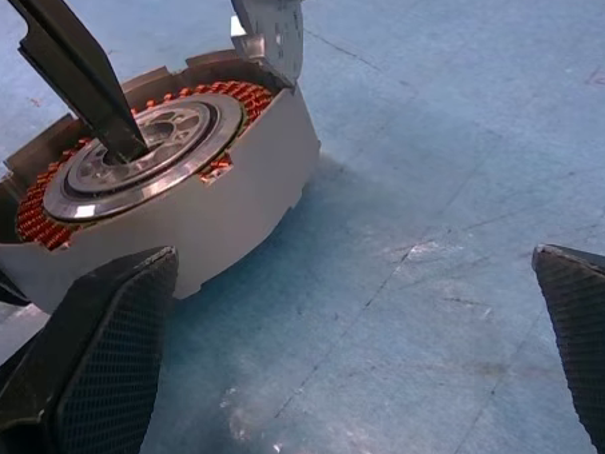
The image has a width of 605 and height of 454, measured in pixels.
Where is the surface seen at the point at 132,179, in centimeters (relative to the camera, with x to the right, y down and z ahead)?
(-4.4, -1.2, 13.5)

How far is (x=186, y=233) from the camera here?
12.6 cm

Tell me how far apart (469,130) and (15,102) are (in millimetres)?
207

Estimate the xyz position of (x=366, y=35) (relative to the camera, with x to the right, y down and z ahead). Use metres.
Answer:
(0.029, -0.086, 0.234)

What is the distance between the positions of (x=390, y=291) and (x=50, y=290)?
89mm

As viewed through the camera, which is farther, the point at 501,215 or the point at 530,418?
the point at 501,215

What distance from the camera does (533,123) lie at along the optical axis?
181 millimetres

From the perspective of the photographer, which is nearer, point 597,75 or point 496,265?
point 496,265

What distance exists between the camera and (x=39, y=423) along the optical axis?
2.27 inches

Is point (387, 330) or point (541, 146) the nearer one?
point (387, 330)

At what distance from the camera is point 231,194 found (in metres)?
0.13

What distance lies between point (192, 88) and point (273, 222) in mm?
63

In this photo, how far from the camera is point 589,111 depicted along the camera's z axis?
0.18m

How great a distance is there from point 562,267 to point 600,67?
0.14 meters

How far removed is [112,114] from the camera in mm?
138

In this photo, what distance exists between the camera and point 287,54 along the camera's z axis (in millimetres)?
139

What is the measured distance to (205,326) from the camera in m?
0.15

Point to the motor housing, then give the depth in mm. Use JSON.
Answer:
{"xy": [239, 192], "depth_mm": 130}
